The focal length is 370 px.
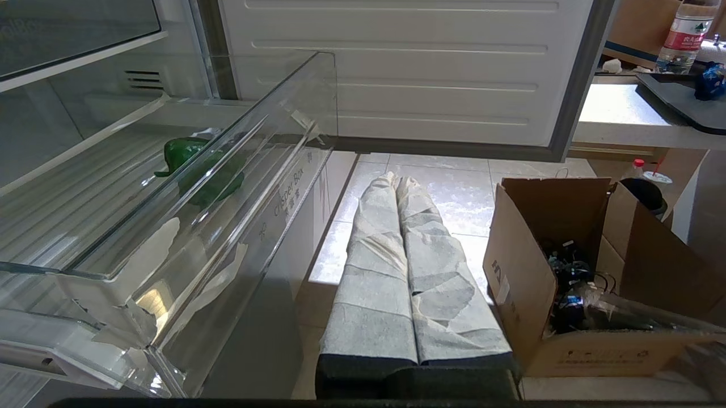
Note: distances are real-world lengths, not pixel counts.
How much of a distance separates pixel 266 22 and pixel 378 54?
163 millimetres

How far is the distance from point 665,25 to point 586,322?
892 millimetres

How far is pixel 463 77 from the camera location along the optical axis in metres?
0.527

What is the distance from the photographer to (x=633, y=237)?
3.881ft

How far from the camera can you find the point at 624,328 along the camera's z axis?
46.51 inches

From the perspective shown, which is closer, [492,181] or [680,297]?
[680,297]

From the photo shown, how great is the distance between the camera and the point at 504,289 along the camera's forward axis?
1.260 metres

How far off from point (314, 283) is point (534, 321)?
0.815 metres

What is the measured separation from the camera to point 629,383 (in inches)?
43.44

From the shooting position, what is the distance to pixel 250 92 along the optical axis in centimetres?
59.1

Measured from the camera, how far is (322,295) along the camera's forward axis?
1.446m

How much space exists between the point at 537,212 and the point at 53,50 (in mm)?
1359

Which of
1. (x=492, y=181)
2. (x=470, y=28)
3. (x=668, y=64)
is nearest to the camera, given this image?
(x=470, y=28)

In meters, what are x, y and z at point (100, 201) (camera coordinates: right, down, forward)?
(-0.329, -0.016, 0.468)

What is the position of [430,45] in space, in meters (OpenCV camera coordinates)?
(0.097, -0.232, 0.506)

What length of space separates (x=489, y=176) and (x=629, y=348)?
116.2 cm

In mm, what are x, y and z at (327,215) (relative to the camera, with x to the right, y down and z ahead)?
(-152, 6, 1717)

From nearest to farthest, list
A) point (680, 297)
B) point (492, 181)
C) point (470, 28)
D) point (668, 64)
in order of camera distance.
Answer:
1. point (470, 28)
2. point (668, 64)
3. point (680, 297)
4. point (492, 181)

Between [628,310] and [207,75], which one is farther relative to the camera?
[628,310]

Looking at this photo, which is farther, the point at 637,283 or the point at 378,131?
the point at 637,283

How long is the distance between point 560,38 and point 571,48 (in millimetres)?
21

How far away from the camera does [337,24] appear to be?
1.658 feet

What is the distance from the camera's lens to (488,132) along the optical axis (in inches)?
22.61
